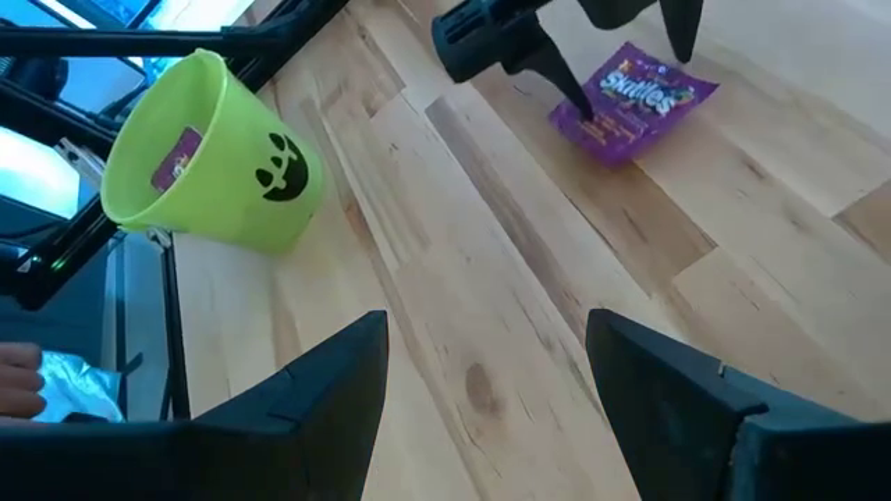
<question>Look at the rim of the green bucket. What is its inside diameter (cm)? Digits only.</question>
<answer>13.2</answer>
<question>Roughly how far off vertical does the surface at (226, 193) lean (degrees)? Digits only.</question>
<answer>9</answer>
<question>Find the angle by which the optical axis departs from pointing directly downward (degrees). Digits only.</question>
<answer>37</answer>
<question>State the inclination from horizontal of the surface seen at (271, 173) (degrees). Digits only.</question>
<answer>86</answer>
